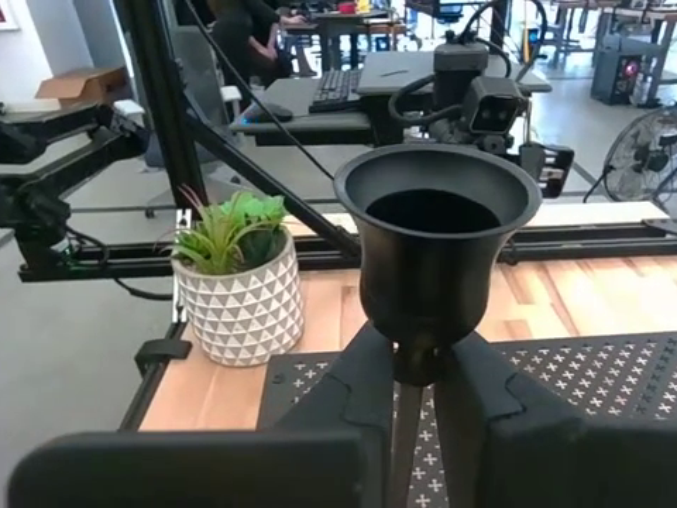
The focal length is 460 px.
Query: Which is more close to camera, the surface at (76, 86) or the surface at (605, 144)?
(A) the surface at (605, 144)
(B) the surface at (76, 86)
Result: A
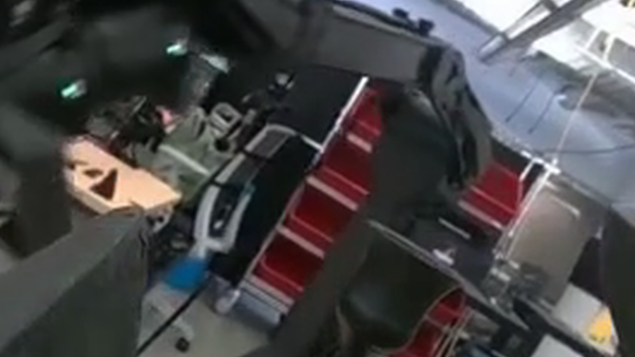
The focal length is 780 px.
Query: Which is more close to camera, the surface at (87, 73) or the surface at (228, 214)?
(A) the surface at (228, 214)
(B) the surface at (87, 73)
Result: B
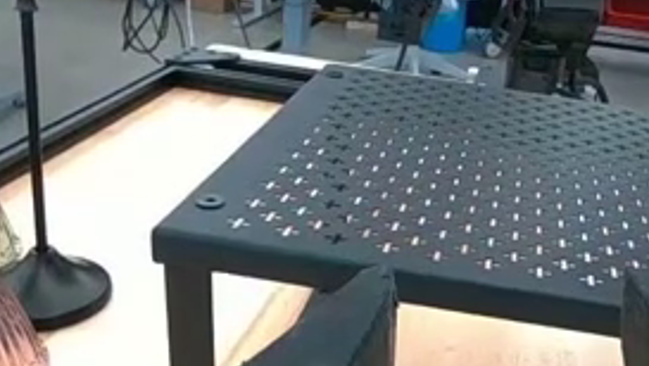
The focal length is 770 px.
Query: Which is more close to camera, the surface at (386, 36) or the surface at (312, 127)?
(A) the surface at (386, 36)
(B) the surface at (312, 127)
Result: B
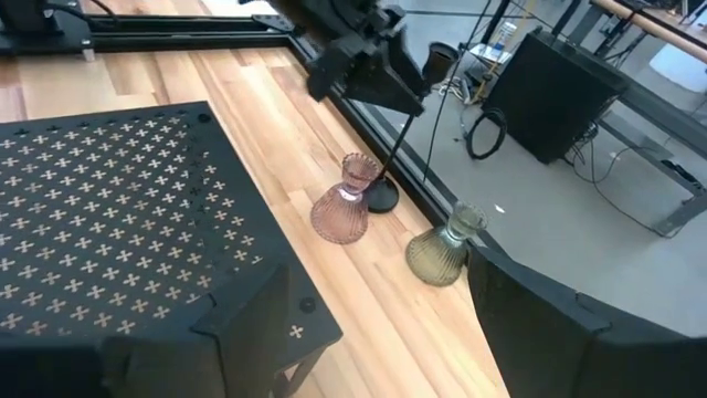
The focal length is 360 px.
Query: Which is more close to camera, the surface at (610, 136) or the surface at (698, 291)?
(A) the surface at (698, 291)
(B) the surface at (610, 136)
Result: A
